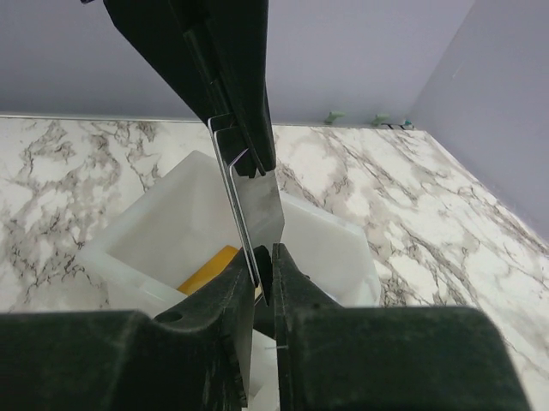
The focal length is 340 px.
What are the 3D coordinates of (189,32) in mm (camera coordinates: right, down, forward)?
(-30, -60, 114)

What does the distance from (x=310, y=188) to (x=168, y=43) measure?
293 mm

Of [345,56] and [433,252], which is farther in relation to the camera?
[345,56]

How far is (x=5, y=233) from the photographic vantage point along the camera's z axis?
0.255m

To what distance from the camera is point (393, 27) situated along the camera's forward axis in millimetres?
505

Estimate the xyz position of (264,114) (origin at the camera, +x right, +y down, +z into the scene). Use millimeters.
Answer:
(-5, -37, 133)

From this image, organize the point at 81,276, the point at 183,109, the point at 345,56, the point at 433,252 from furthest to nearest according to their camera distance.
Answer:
1. the point at 345,56
2. the point at 183,109
3. the point at 433,252
4. the point at 81,276

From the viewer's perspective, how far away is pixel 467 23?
0.535 meters

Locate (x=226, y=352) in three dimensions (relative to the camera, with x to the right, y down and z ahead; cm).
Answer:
(-1.1, 3.2, 7.5)

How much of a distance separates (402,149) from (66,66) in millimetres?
470

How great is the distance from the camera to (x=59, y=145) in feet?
1.104

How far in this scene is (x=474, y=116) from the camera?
1.766 ft

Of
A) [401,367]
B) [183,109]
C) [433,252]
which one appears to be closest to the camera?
[401,367]

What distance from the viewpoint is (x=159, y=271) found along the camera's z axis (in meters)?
0.257

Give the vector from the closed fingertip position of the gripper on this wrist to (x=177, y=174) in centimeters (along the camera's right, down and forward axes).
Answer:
(-6.3, -4.3, 8.4)

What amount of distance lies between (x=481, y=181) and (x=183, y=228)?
19.16 inches

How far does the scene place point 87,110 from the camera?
423 mm

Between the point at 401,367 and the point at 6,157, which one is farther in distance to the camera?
the point at 6,157

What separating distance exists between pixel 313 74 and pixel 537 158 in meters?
0.340

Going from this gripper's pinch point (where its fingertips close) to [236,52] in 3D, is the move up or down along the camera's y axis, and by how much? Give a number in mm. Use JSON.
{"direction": "up", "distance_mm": 73}

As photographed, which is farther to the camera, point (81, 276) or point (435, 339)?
point (81, 276)

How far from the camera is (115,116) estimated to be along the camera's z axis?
40.9cm

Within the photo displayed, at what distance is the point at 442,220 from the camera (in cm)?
42.2

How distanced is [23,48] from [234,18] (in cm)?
37.1

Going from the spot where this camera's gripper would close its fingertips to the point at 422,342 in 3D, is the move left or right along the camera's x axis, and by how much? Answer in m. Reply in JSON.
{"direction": "right", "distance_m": 0.020}

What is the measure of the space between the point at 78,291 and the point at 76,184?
0.376ft

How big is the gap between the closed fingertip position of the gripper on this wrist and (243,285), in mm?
46
